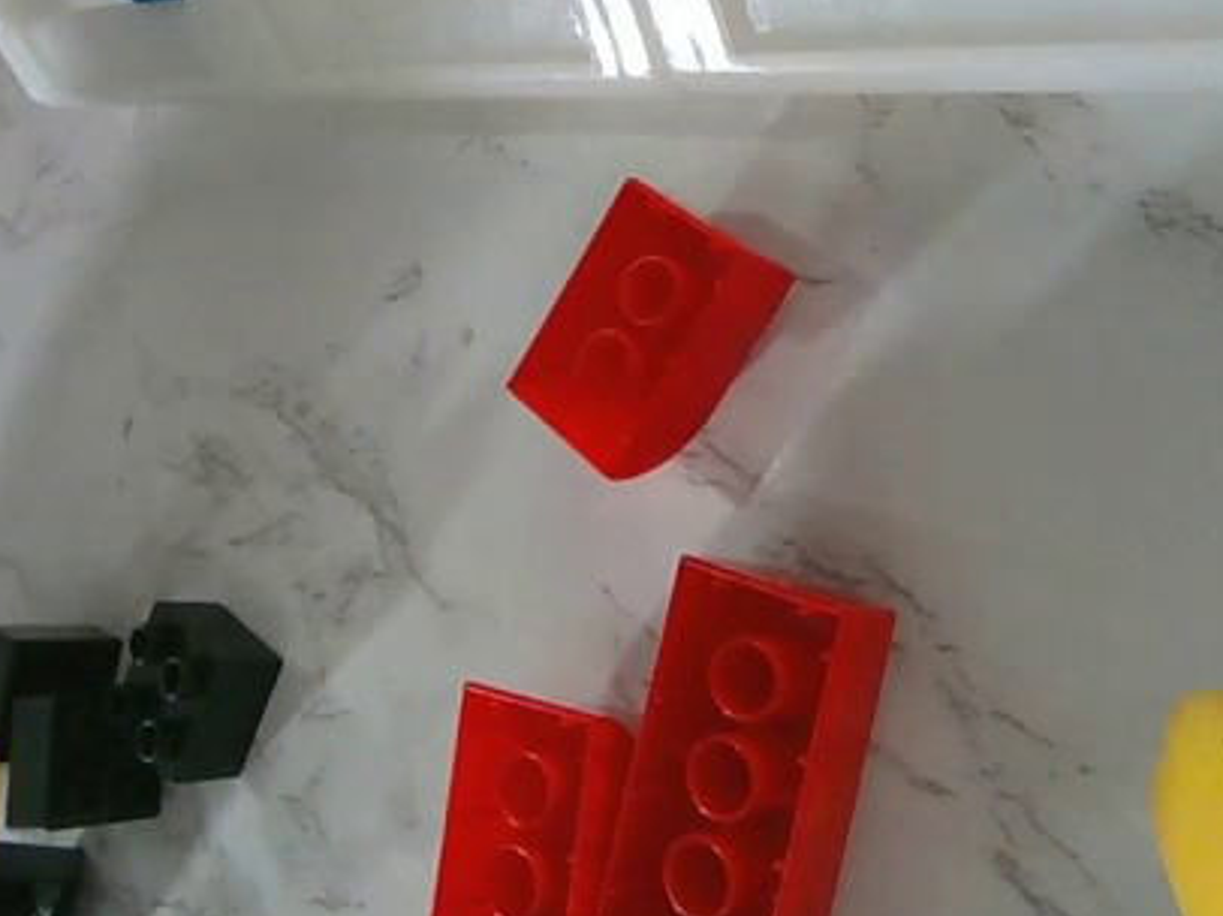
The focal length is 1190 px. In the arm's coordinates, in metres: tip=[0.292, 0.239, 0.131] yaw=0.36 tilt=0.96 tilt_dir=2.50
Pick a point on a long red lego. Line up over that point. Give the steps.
Long red lego: pixel (537, 763)
Spot straight below the gripper: (1042, 720)
Gap right in the image ≈ -0.082 m
Gap up in the image ≈ -0.008 m
Image right, in the arm's axes = (cos(yaw), sin(yaw)) = (cos(0.36), sin(0.36)) = (0.936, 0.352)
Image up, in the arm's axes = (-sin(yaw), cos(yaw)) = (-0.352, 0.936)
Move = gap right × image right + gap up × image up = -0.082 × (0.936, 0.352) + (-0.008) × (-0.352, 0.936) = (-0.074, -0.036) m
Goal = tip + move = (0.292, 0.239) + (-0.074, -0.036) = (0.218, 0.203) m
Distance to move = √((-0.074)² + (-0.036)²) = 0.082 m
Already lined up (within 0.02 m)? 0.082 ≥ 0.02, so no
